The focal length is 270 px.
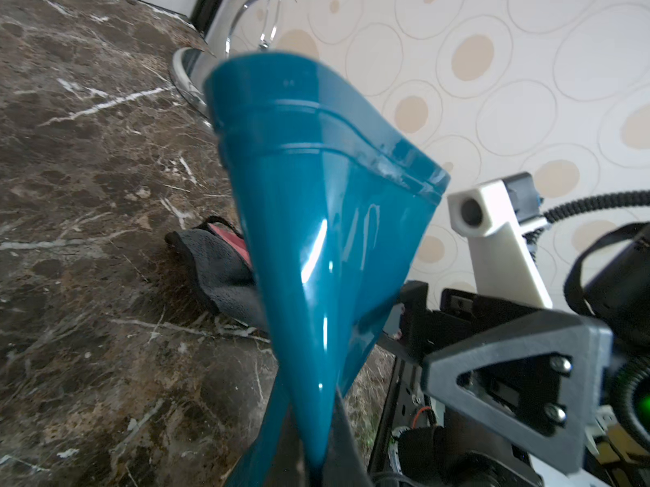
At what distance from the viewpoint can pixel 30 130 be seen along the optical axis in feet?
0.769

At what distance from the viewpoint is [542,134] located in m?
0.440

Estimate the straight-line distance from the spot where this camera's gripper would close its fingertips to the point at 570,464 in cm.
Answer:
14.2

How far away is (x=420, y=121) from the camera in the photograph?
19.83 inches

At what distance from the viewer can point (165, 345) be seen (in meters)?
0.235

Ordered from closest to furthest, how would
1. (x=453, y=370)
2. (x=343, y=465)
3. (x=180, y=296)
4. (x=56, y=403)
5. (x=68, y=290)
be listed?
(x=343, y=465)
(x=453, y=370)
(x=56, y=403)
(x=68, y=290)
(x=180, y=296)

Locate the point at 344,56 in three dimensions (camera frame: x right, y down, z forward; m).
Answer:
(0.035, -0.330, 0.514)

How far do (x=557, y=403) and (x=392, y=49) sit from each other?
0.516 m

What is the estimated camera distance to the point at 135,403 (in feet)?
0.663

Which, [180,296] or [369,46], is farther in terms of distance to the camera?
[369,46]

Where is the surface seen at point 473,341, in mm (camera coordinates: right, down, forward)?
(73, 46, 140)

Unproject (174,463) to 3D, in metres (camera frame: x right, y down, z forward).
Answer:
(-0.116, 0.158, 0.203)

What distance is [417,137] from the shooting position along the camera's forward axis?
0.514m

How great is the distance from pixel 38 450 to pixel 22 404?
2.9cm

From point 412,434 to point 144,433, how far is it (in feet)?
1.003

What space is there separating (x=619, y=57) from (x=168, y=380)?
2.116 ft

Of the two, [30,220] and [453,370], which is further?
[30,220]

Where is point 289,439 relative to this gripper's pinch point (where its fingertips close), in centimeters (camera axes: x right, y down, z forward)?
(-0.4, -0.4, -2.7)

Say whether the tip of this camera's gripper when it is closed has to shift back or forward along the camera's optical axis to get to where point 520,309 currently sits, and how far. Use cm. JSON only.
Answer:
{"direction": "forward", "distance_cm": 7.4}

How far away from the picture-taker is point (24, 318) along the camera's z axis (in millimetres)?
180

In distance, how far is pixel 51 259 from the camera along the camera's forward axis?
20.5cm

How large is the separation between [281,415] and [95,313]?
21.4 cm

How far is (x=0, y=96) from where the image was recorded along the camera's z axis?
0.753ft

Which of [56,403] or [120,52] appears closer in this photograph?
[56,403]

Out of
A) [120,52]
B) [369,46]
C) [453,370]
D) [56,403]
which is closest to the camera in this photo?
[453,370]

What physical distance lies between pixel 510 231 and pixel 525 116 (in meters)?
0.367

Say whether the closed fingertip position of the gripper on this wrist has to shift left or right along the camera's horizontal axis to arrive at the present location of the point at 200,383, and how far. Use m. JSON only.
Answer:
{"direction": "left", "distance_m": 0.108}
